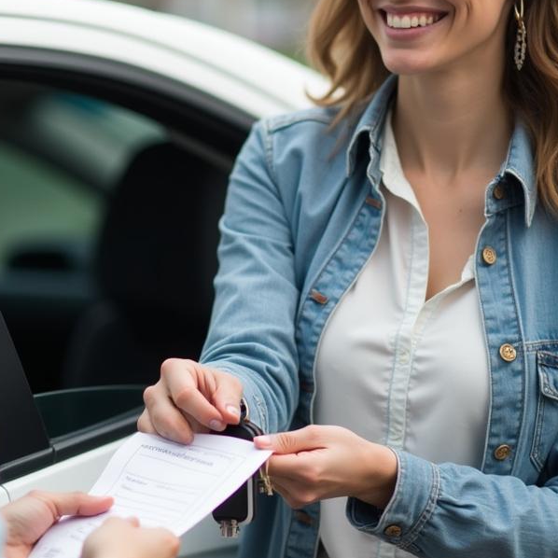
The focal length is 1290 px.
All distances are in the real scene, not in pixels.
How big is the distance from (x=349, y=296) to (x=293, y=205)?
215mm

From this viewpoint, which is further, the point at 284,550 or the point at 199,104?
the point at 199,104

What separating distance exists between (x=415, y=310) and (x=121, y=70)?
714 mm

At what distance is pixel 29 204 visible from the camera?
9.87m

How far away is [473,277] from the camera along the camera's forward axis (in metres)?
1.98

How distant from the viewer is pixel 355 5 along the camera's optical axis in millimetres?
2334

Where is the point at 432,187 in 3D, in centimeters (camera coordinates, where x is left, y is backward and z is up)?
(-25, -211, 15)

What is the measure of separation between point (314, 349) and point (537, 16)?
2.26ft

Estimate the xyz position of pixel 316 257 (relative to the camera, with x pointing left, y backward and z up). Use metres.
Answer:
(-0.06, -2.07, 0.04)

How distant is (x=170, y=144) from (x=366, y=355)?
4.79 feet

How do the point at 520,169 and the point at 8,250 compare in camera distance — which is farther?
the point at 8,250

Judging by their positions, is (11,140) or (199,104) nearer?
(199,104)

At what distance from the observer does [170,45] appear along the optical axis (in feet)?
7.81

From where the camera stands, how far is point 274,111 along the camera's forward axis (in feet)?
7.98

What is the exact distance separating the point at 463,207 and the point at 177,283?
4.74 ft

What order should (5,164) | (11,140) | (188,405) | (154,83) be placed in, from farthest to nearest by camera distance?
(5,164) > (11,140) > (154,83) > (188,405)

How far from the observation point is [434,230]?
2.06m

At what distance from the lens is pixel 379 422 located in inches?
77.3

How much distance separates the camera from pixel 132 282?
3.46 meters

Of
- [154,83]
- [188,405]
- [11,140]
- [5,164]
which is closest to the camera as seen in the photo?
[188,405]

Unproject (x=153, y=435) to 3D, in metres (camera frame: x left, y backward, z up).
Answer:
(0.18, -1.79, -0.22)

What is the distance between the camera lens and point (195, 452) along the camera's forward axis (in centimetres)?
173

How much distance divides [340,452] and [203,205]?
5.39ft
